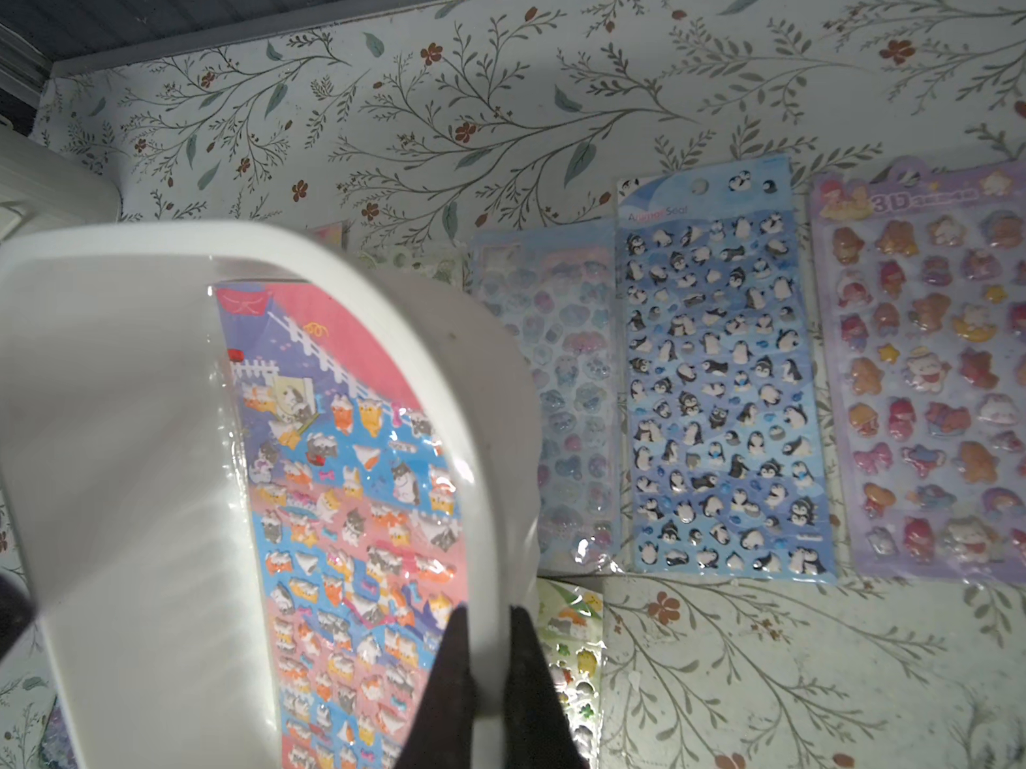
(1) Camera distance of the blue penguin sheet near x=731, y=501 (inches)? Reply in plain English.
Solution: From the lens, the blue penguin sheet near x=731, y=501 is about 9.3 in away.
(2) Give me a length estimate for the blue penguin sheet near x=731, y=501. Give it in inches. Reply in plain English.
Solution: Measured end to end, the blue penguin sheet near x=731, y=501 is approximately 8.6 in.
